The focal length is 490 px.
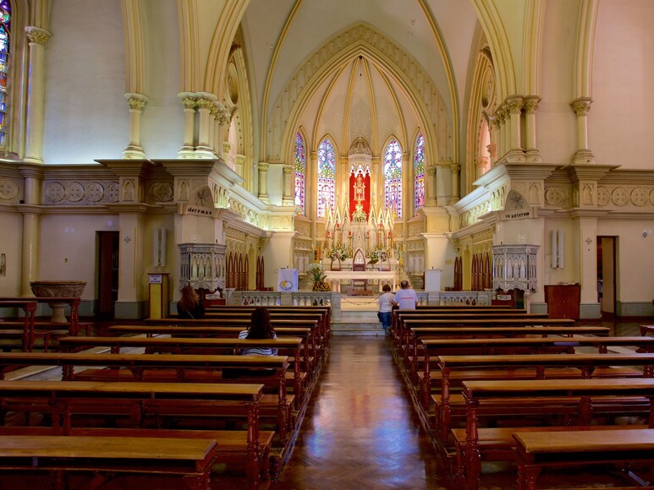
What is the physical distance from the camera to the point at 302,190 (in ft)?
92.1

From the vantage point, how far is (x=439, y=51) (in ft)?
70.6

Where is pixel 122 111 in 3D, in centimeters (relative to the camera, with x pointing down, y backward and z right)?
(-416, -1586, -630)

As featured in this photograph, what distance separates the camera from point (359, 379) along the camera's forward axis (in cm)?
754

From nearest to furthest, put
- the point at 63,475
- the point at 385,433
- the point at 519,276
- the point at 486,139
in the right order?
the point at 63,475 < the point at 385,433 < the point at 519,276 < the point at 486,139

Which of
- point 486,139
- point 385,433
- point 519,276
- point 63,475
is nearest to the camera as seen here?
point 63,475

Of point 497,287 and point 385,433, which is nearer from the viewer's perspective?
point 385,433

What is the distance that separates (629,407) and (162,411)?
4.44m

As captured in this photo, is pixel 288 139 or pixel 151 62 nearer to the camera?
pixel 151 62

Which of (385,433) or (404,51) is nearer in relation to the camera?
(385,433)

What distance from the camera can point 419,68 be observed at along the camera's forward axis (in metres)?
23.5

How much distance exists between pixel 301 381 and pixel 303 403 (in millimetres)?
387

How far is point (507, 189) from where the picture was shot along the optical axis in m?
14.7

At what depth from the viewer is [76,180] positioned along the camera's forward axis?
15664 millimetres

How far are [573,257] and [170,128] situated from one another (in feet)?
42.5

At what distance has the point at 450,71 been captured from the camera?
2151 cm

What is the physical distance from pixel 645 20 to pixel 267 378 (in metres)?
17.0

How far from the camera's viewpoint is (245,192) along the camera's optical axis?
64.7ft

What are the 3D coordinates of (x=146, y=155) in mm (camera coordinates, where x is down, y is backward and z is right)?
(-2750, -15551, -5459)

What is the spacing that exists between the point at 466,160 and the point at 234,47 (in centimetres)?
1091

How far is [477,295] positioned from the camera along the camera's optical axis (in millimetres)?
14439

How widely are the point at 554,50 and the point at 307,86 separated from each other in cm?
1195

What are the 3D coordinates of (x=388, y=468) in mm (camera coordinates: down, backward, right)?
(1895, -4155, 528)
